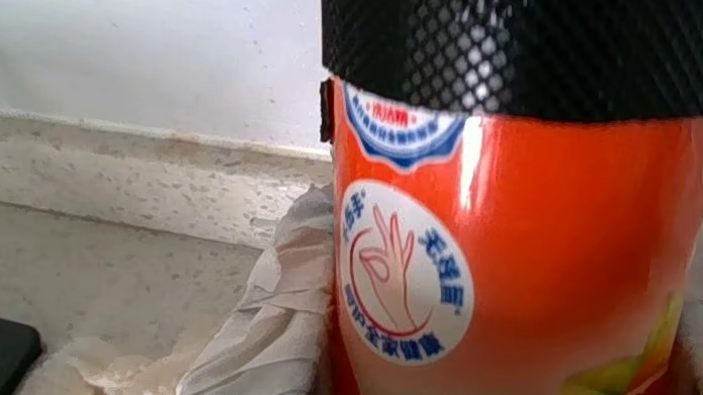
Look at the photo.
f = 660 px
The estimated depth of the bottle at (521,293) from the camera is 7.9 cm.
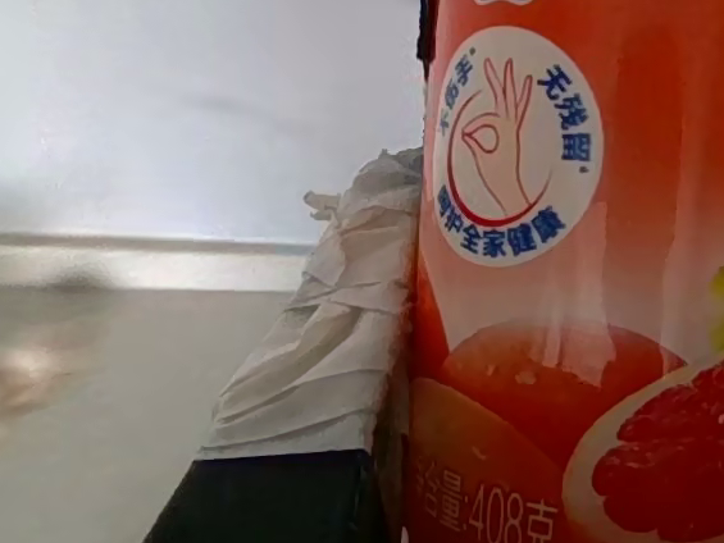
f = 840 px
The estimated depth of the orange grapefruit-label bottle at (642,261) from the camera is 8.5 cm.
